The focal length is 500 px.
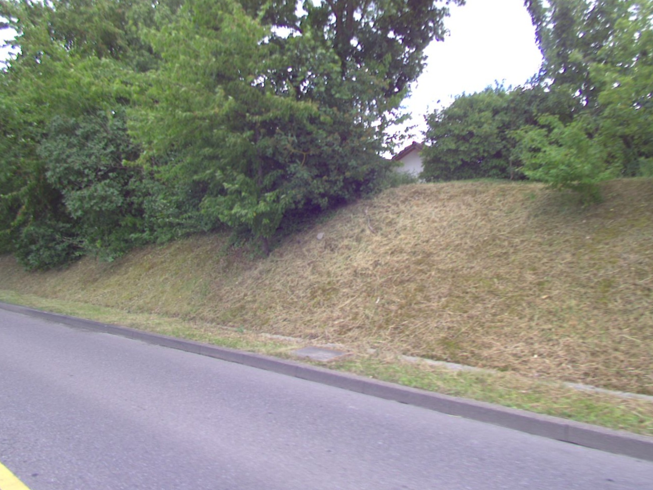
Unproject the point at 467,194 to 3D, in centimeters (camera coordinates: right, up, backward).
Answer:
(280, 97, -990)

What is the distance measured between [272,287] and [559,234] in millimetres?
5131

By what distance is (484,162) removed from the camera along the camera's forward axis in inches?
450

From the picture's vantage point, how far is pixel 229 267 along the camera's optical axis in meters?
11.1

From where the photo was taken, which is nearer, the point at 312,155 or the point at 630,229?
the point at 630,229

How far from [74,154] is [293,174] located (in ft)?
24.4

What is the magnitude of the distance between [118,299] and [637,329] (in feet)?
36.2

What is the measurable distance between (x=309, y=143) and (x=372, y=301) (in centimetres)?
421

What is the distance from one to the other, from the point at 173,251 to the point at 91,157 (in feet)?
13.9

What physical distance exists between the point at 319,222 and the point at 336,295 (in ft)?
8.66

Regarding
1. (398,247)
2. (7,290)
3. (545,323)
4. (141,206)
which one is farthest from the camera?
(7,290)

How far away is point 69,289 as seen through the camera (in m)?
14.9

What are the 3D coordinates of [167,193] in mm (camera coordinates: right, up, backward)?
(-4550, 1434, -14260)

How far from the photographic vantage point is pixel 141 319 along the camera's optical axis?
978 centimetres

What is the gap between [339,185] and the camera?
1042 cm

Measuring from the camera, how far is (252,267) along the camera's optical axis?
34.7 ft

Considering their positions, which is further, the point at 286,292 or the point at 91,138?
the point at 91,138

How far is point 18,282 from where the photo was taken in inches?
706

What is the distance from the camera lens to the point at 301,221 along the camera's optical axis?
11148 mm

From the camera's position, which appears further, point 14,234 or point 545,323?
point 14,234

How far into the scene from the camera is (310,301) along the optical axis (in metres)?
8.81

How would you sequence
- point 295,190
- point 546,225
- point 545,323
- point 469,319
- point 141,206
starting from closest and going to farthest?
point 545,323 < point 469,319 < point 546,225 < point 295,190 < point 141,206

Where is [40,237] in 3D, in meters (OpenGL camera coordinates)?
(-9.55, 0.23, -16.63)
